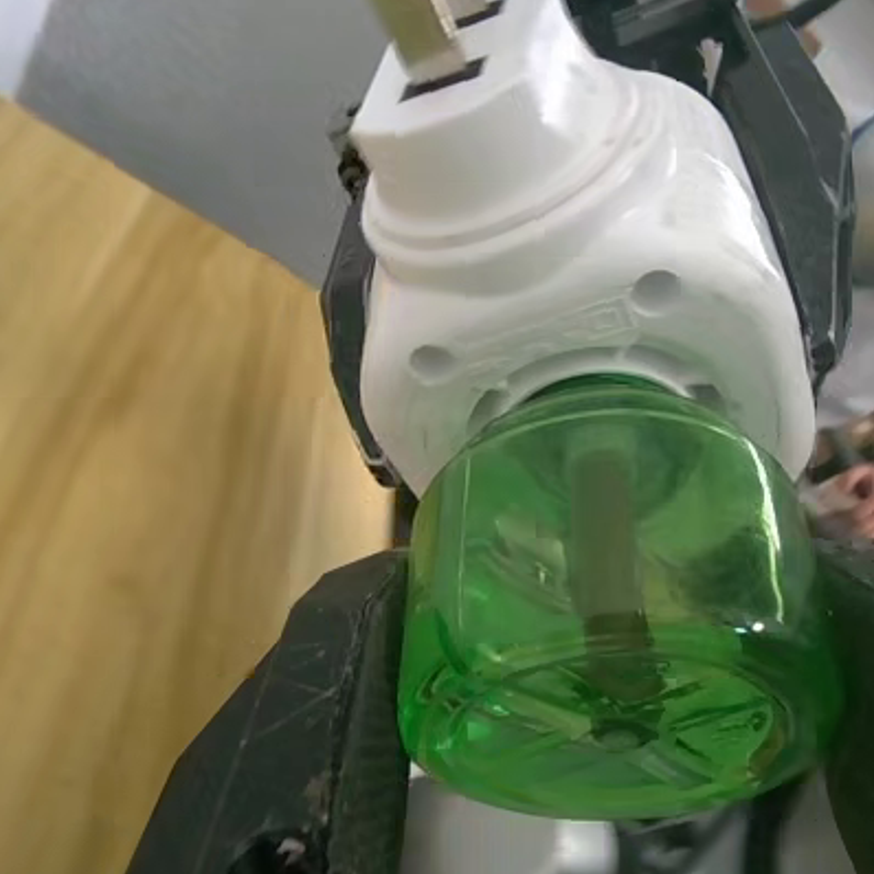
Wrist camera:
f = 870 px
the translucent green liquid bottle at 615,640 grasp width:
0.04 m
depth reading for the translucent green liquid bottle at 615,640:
0.07 m
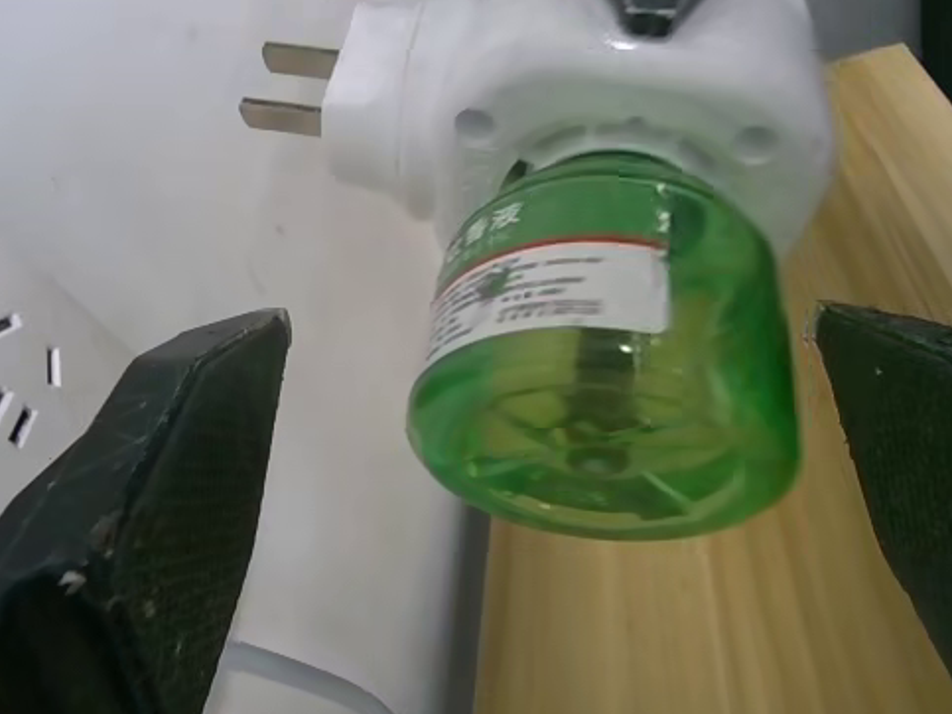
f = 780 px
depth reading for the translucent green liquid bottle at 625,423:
0.09 m
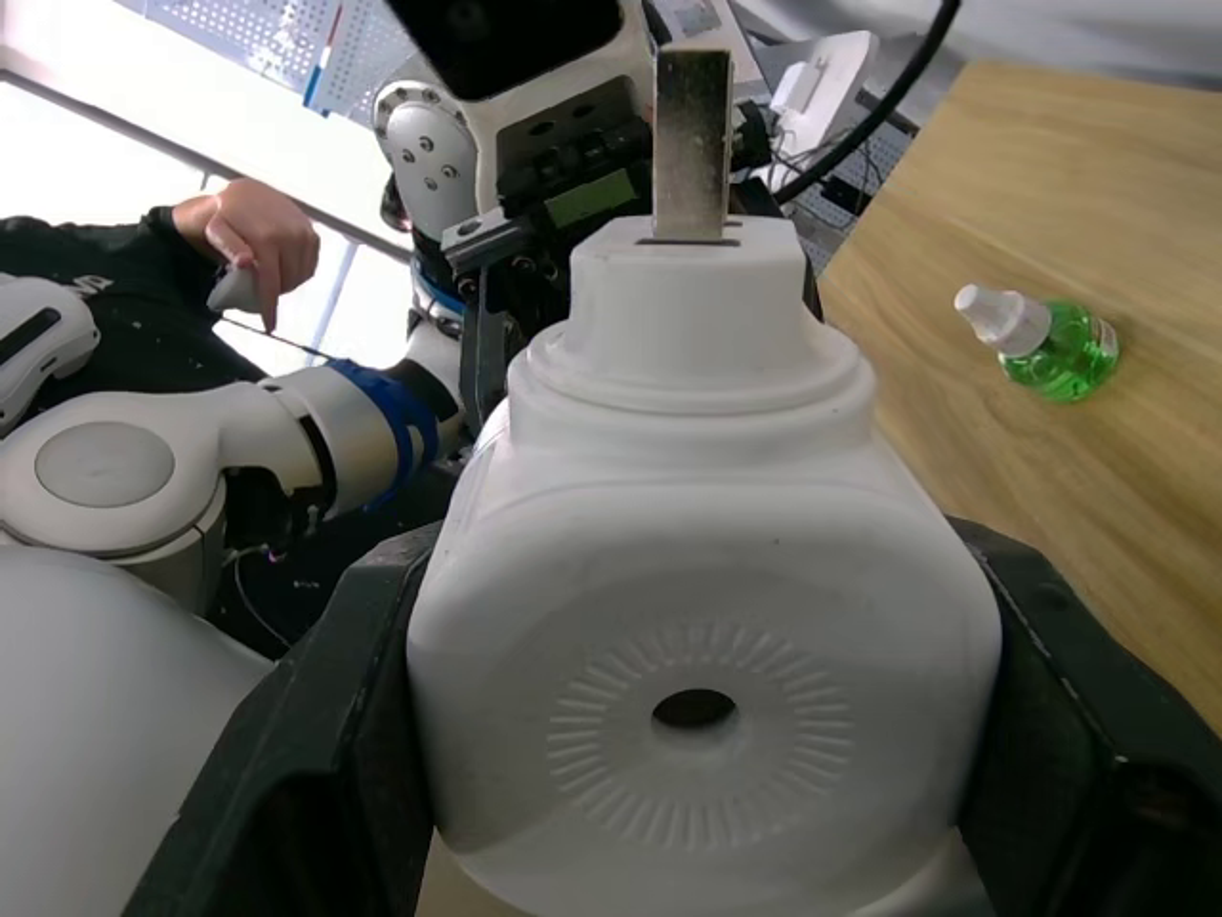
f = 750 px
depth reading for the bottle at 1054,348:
0.33 m
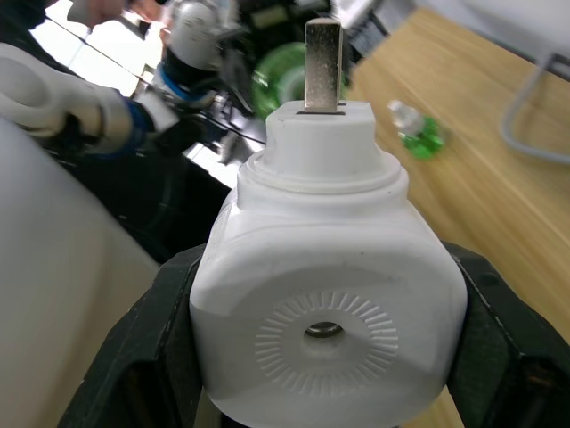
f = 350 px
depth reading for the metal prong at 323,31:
0.07 m
